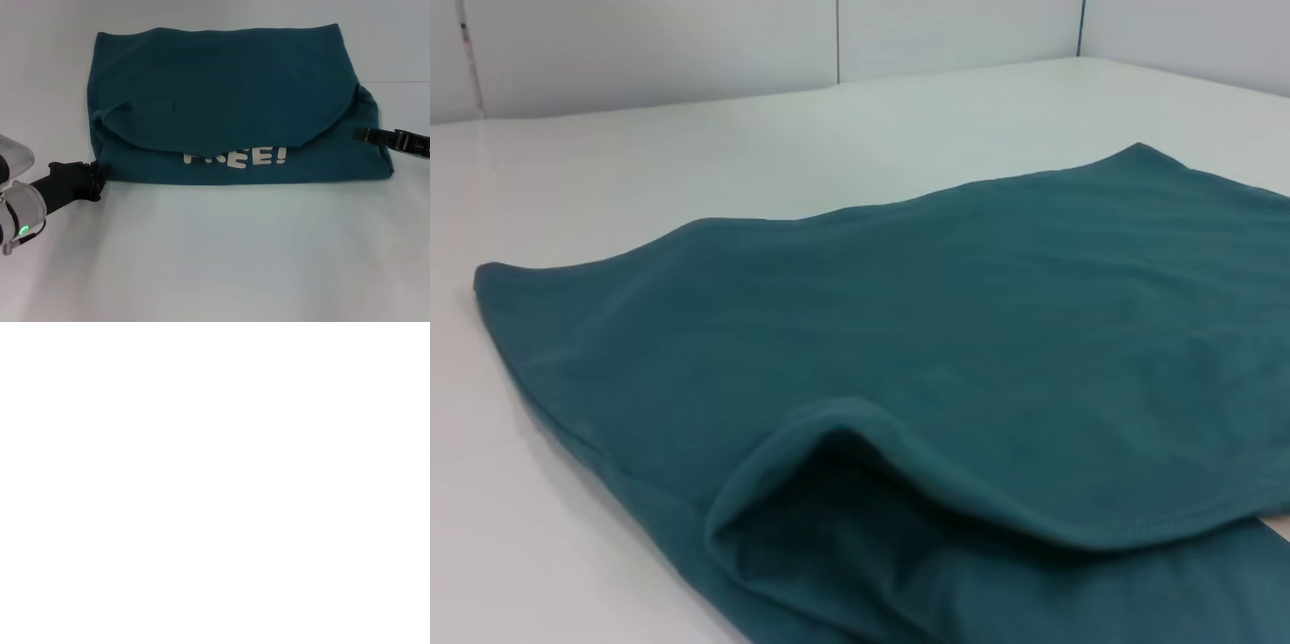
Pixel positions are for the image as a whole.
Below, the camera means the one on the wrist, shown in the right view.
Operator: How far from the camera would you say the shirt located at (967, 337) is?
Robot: approximately 406 millimeters
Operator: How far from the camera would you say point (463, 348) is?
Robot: approximately 401 millimeters
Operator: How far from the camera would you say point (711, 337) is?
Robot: approximately 407 millimeters
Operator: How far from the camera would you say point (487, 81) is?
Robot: approximately 806 millimeters
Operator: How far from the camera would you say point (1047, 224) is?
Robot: approximately 549 millimeters
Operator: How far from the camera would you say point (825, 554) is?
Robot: approximately 260 millimeters
